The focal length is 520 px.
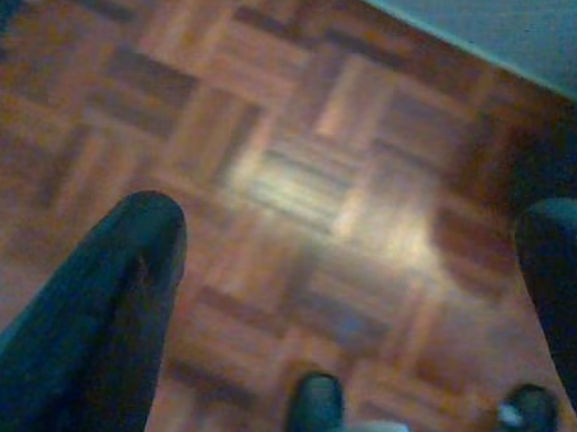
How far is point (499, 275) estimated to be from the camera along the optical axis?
65.3cm

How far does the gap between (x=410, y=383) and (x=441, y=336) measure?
70 mm

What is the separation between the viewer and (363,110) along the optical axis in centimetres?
67.3

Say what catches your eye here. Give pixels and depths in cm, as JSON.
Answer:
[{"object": "floor", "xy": [274, 183], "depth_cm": 66.6}]

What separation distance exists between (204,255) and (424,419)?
34.0cm

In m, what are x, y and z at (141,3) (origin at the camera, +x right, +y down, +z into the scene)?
(-0.194, -0.281, 0.680)

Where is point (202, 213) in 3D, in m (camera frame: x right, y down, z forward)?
(-0.108, -0.003, 0.657)

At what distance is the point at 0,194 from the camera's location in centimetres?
66.4

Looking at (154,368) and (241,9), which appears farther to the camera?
(241,9)

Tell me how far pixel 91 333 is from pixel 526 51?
0.717m

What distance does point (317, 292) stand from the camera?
2.129ft

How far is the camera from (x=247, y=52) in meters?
0.677

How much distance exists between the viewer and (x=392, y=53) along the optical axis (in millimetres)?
671

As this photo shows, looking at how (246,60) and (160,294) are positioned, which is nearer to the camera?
(160,294)

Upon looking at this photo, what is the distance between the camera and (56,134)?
67.0 cm

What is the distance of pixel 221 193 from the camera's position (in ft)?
2.172

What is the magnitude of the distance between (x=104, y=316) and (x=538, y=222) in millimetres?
74

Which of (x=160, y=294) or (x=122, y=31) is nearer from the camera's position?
(x=160, y=294)
